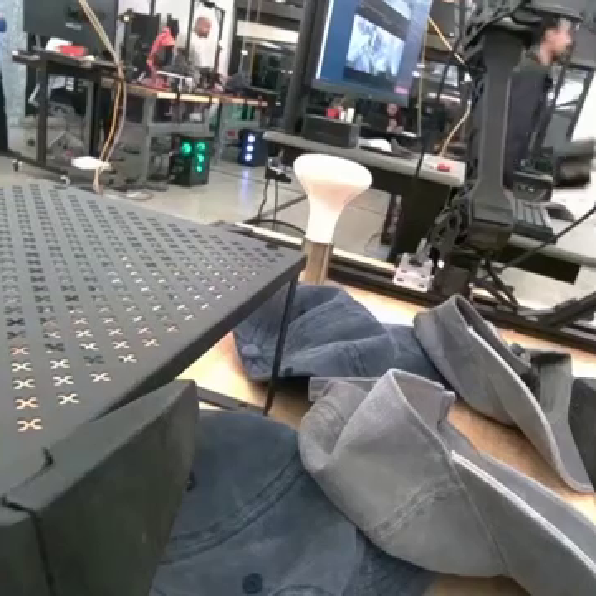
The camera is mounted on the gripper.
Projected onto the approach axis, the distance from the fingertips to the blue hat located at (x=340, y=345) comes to 320 mm.
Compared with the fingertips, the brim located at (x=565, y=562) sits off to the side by 106 mm right.
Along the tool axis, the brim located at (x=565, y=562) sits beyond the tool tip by 109 mm.
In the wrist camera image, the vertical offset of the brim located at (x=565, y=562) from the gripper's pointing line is 157 mm down.
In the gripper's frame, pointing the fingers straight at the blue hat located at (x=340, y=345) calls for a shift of 5 mm left and 133 mm down.
